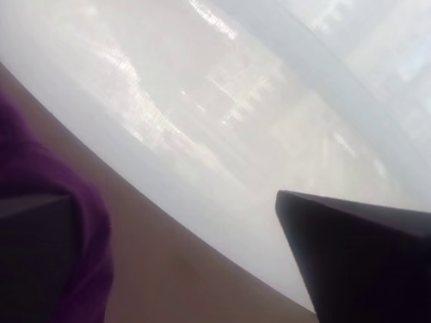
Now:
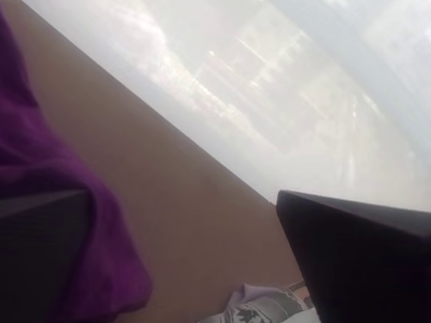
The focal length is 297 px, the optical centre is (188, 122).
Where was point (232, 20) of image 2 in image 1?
[211, 57]
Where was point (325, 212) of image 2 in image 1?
on the gripper
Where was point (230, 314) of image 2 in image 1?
out of view
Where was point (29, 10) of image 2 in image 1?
out of view
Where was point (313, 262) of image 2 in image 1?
on the gripper
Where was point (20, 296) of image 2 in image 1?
on the gripper
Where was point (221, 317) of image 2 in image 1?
out of view
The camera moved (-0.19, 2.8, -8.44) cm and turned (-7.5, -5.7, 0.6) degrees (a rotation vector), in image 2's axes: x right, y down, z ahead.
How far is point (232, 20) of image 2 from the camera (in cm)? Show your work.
Same point in image 1: (211, 57)
Lens distortion: too large to triangulate
Estimated depth ≈ 51.3 cm
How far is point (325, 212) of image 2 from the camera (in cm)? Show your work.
Same point in image 1: it moves with the camera, so can't triangulate
Estimated depth ≈ 7.5 cm
